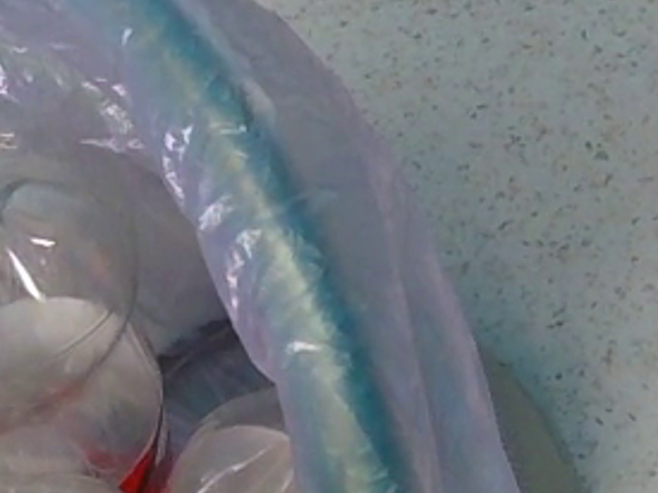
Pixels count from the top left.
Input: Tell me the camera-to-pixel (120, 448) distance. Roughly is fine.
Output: roughly 9 inches
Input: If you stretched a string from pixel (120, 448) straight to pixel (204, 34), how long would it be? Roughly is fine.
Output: roughly 6 inches
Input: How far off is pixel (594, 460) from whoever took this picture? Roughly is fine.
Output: roughly 13 inches
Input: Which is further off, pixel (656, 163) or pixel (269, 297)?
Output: pixel (656, 163)
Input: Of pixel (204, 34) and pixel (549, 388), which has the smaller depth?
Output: pixel (204, 34)
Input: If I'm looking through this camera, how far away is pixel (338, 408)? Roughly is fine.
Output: roughly 3 inches
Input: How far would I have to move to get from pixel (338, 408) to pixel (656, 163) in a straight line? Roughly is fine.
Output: roughly 12 inches
